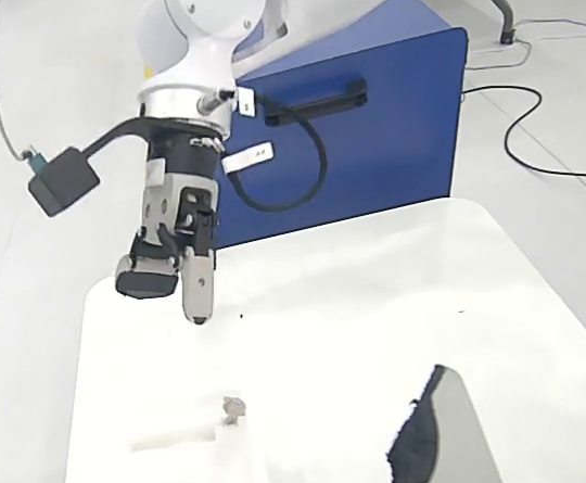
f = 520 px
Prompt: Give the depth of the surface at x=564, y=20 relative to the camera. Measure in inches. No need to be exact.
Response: Roughly 113 inches

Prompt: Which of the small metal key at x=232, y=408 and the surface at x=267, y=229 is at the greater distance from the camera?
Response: The surface at x=267, y=229

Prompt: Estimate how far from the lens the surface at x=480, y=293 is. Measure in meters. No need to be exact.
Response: Roughly 0.71 meters

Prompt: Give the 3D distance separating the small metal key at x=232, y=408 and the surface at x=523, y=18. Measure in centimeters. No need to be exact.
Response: Roughly 289 centimeters

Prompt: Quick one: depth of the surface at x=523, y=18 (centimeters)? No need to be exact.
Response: Roughly 293 centimeters

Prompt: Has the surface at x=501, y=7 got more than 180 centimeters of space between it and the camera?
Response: Yes

